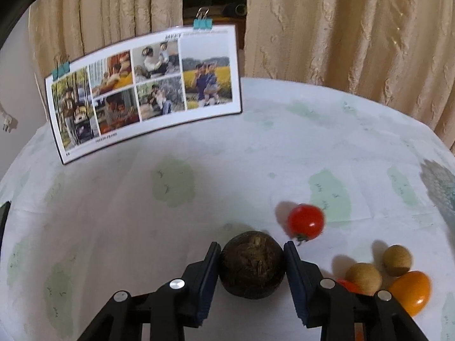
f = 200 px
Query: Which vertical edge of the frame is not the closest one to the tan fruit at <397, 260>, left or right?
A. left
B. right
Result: A
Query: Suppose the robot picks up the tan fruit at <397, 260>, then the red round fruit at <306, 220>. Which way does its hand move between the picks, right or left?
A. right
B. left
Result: B
